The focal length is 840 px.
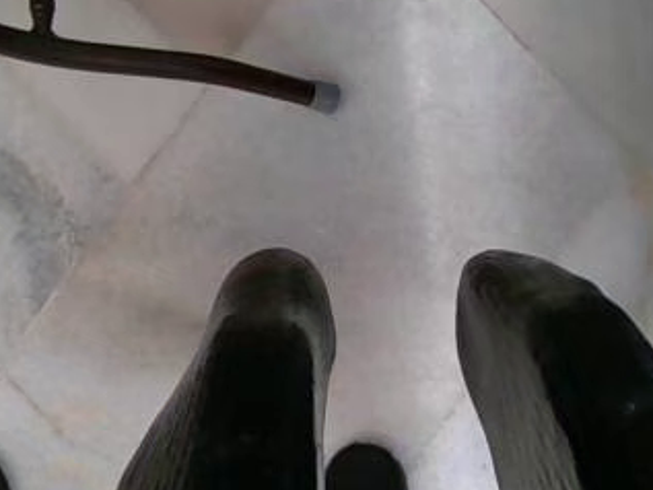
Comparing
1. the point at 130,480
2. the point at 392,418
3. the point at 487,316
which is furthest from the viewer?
the point at 392,418

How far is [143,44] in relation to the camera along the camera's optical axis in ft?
2.34

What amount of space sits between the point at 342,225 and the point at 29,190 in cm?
26.7

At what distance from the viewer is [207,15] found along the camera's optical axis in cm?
71.4

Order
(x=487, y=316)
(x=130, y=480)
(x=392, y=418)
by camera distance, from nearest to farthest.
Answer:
(x=130, y=480) < (x=487, y=316) < (x=392, y=418)

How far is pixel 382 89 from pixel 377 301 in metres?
0.18

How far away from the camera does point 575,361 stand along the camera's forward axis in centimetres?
7.2

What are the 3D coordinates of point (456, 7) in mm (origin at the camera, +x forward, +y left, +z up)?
(698, -109, 200)

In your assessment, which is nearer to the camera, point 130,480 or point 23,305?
point 130,480

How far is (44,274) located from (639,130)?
500 millimetres

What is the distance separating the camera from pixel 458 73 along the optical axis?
2.262 feet

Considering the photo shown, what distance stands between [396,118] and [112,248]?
25.8 cm

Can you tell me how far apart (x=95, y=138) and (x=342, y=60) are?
0.721 feet

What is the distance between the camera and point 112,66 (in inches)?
23.42

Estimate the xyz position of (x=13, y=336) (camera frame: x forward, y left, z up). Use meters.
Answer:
(0.681, 0.258, -0.075)

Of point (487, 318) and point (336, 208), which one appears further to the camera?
point (336, 208)

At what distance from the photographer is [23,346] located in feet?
2.23

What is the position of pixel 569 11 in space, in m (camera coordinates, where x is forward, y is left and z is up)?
(0.689, -0.201, 0.194)

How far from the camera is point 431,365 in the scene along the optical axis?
662mm

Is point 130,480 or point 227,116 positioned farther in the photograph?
point 227,116

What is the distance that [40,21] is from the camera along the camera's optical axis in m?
0.57

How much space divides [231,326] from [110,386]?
62.0 centimetres

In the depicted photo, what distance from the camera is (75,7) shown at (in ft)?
2.38
